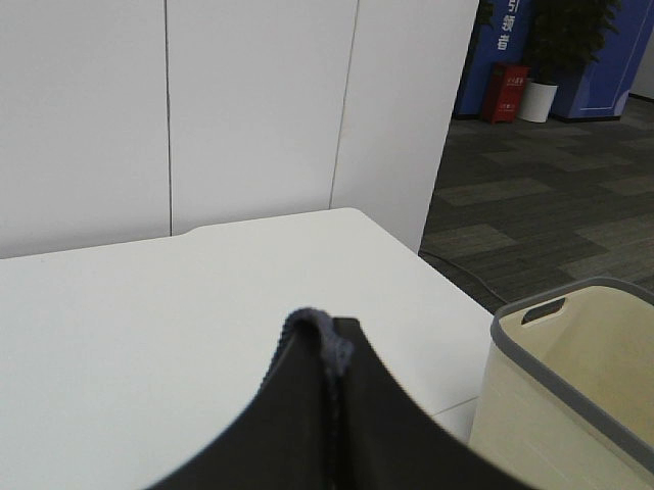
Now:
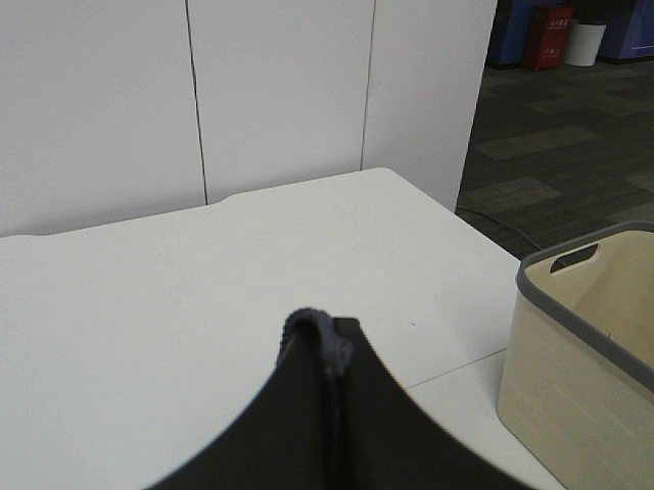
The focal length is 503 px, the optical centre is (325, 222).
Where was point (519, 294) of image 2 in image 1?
[493, 344]
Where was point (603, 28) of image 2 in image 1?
[555, 88]
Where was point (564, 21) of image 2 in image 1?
[520, 79]
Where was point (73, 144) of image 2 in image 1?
[34, 166]
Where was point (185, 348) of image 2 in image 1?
[142, 389]
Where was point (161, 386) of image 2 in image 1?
[114, 430]
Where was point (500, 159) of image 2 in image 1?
[458, 205]
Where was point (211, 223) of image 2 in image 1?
[175, 255]
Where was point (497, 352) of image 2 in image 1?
[464, 402]
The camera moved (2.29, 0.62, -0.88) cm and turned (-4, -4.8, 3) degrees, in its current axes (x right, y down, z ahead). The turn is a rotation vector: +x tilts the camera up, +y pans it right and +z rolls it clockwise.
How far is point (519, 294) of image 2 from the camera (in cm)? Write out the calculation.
Match in image 1: (493, 344)
Lens distortion: small
Without the rotation = (493, 344) rotated by (4, 4.8, -3) degrees = (544, 301)
Parallax in x = 544 - 519 = 25 px
Pixels from centre = 544 - 325 = 219 px
Depth = (focal length * move right - pixels from centre * move ahead) / parallax = (503 * 2.29 - 219 * (-0.88)) / 25 = (1151.87 - (-192.72)) / 25 = 1344.59 / 25 = 53.8 cm
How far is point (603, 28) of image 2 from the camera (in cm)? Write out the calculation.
Match in image 1: (555, 88)
Lens distortion: small
Without the rotation = (555, 88) rotated by (4, 4.8, -3) degrees = (605, 29)
Parallax in x = 605 - 603 = 2 px, too small to triangulate
Depth by eye: about 481.9 cm
